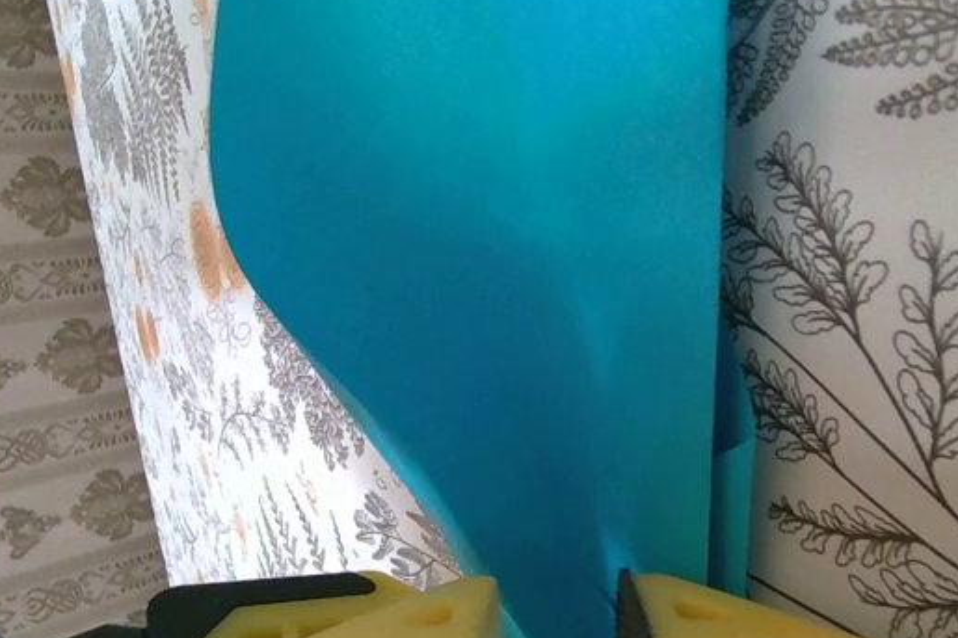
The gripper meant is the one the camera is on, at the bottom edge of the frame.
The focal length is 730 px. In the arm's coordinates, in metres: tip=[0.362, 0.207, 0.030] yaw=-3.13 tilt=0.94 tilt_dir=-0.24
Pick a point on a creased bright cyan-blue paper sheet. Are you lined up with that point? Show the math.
Creased bright cyan-blue paper sheet: pixel (467, 93)
Going straight down, the gripper lands at: (605, 587)
Error right in the image ~ -0.025 m
Error up in the image ~ 0.064 m
Image right, in the arm's axes = (cos(yaw), sin(yaw)) = (cos(-3.13), sin(-3.13)) = (-1.000, -0.012)
Image up, in the arm's axes = (-sin(yaw), cos(yaw)) = (0.012, -1.000)
Move = error right * image right + error up * image up = -0.025 * (-1.000, -0.012) + 0.064 * (0.012, -1.000) = (0.026, -0.064) m
Goal = tip + move = (0.362, 0.207) + (0.026, -0.064) = (0.388, 0.143) m
Length of the move = sqrt(0.026**2 + (-0.064)**2) = 0.069 m
Lined up (within 0.02 m)? 0.069 >= 0.02, so no
